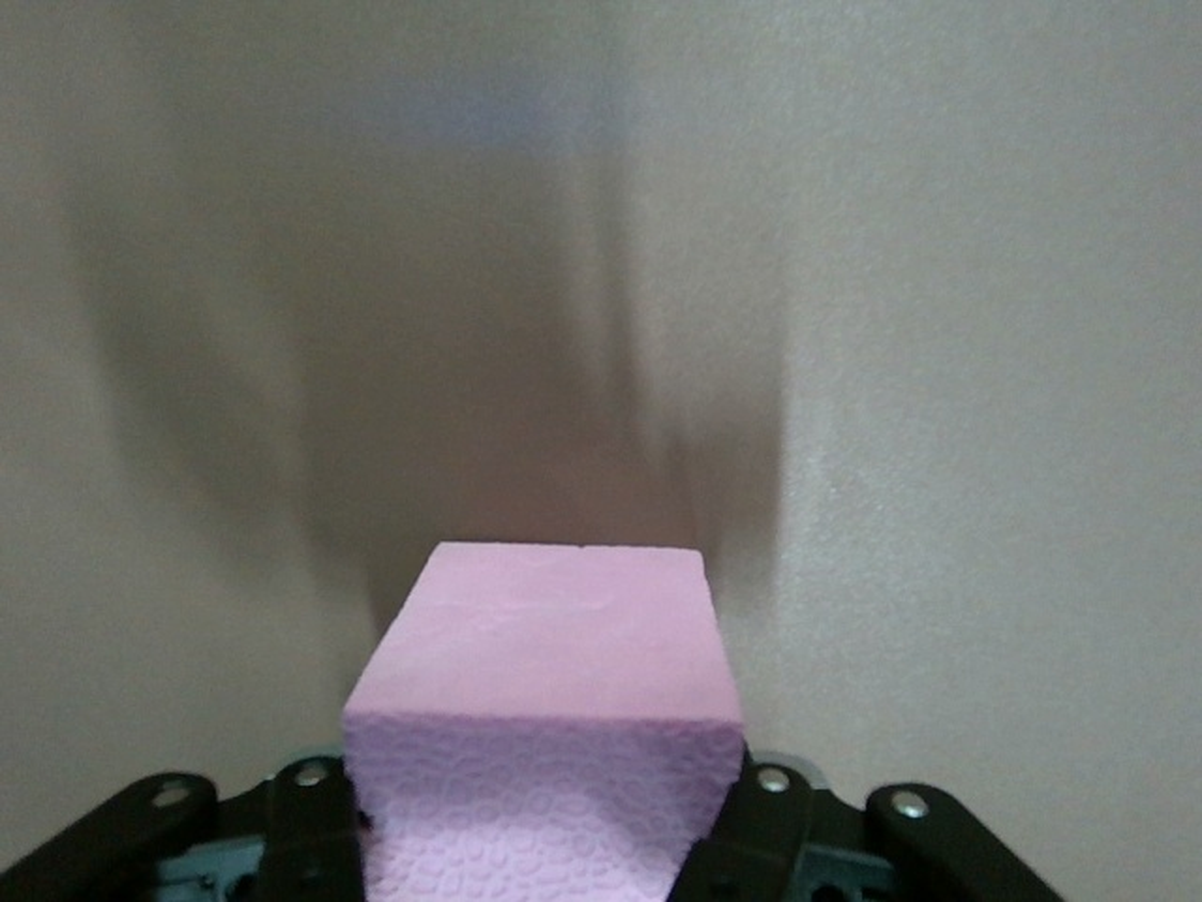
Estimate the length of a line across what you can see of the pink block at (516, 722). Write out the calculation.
Actual size: about 6.1 cm
Endpoints: (344, 722), (740, 722)
Apparent size = 740 - 344 = 396 px
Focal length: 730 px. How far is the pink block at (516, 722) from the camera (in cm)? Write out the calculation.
Distance from the camera = focal length * actual size / apparent size = 730 * 6.1 / 396 = 11.2 cm
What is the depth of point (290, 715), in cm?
18.1
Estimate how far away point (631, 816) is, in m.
0.115
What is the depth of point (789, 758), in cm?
17.3
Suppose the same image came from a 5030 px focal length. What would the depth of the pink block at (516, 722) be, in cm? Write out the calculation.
Distance from the camera = focal length * actual size / apparent size = 5030 * 6.1 / 396 = 77.5 cm
